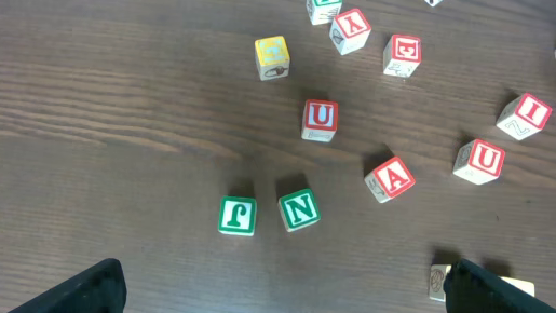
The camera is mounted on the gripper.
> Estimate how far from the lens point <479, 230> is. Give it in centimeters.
33.5 centimeters
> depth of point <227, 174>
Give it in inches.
13.5 inches
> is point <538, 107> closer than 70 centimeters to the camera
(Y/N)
Y
